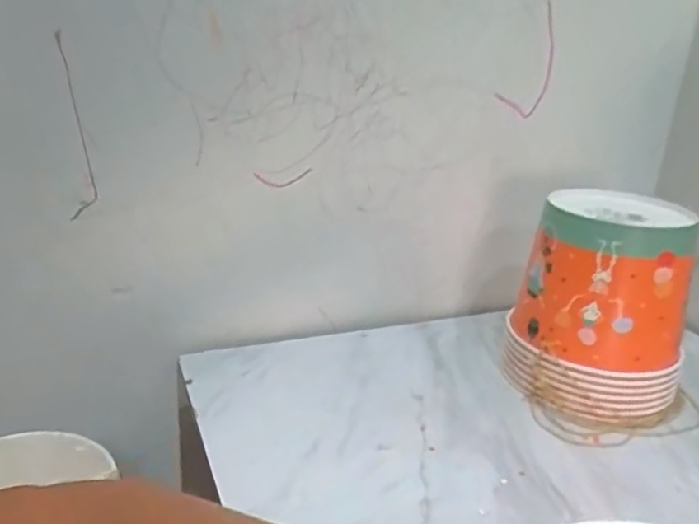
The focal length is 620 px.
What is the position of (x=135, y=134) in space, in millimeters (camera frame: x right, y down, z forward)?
(-248, -148, 704)

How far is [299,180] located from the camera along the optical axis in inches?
24.20

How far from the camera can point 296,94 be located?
0.591 metres

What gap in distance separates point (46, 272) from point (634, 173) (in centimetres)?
68.7

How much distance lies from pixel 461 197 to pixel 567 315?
20.7cm

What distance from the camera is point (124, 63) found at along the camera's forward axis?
1.922 feet

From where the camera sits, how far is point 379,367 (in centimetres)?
62.4

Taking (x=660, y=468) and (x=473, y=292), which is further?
(x=473, y=292)

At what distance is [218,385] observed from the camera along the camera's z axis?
0.585m

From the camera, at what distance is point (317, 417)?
0.544 metres

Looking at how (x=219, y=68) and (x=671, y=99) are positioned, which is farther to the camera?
(x=671, y=99)

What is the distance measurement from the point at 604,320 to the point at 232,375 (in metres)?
0.346

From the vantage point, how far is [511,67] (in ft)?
2.202

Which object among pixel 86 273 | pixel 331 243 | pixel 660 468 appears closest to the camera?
pixel 660 468

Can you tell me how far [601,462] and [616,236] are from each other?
0.620 feet

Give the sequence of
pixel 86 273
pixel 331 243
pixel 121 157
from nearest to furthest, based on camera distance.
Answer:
1. pixel 86 273
2. pixel 331 243
3. pixel 121 157

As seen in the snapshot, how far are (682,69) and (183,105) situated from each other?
1.962 ft

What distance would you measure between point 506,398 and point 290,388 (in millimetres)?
207

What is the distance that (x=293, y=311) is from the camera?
68.6 cm

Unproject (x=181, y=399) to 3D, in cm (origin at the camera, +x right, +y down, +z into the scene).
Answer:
(-18.3, 15.0, 66.6)

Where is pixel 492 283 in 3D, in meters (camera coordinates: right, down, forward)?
(0.175, 0.027, 0.764)

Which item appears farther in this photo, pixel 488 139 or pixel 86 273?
pixel 488 139

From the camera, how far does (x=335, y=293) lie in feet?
2.291
